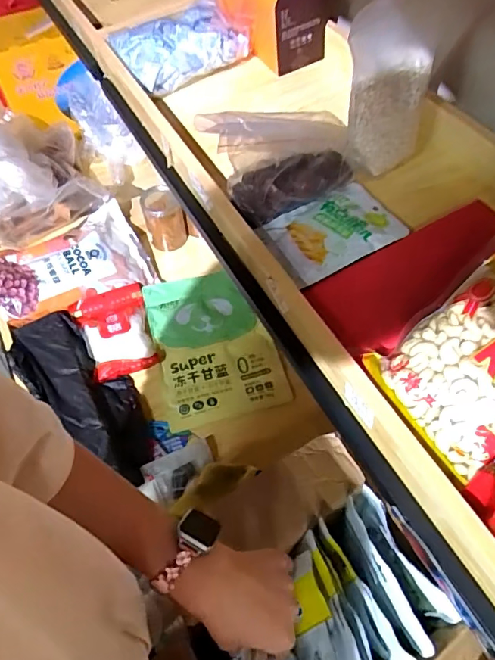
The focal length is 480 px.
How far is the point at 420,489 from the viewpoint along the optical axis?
0.395 m

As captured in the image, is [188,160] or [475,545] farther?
[188,160]

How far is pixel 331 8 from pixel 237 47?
15.3cm

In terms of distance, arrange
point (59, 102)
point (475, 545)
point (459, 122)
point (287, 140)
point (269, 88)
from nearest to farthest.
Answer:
point (475, 545) < point (287, 140) < point (459, 122) < point (269, 88) < point (59, 102)

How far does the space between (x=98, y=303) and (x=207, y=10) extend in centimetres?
55.9

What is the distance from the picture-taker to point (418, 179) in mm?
614

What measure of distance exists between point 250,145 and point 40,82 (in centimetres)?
91.0

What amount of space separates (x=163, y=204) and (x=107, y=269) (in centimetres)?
18.8

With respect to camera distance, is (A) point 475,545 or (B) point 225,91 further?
(B) point 225,91

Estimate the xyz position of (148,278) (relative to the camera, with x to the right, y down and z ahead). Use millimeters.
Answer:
(-213, -112, 1039)

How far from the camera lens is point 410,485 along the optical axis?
0.403m

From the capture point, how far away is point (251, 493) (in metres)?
0.558

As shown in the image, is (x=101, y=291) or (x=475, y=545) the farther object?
(x=101, y=291)

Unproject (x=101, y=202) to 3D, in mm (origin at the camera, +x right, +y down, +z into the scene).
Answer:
(-330, -287, 1085)

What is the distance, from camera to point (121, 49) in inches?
29.71

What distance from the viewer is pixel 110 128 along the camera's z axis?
118.6 cm

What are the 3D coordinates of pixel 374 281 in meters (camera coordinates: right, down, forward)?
(0.136, -0.052, 0.517)

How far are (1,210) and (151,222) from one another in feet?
1.153

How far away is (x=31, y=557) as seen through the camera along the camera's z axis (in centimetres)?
28.9

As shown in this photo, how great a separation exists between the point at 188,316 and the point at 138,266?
175 mm

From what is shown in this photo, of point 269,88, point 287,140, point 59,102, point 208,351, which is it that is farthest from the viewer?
point 59,102

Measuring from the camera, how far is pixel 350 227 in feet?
1.818

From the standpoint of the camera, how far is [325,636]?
499 millimetres
